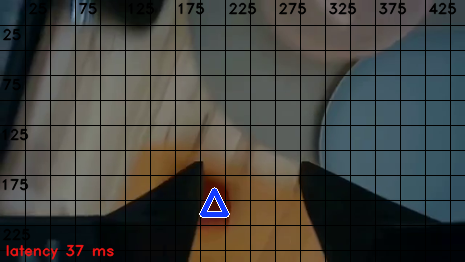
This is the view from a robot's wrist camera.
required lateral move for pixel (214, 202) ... left
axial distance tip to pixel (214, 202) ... 132 millimetres
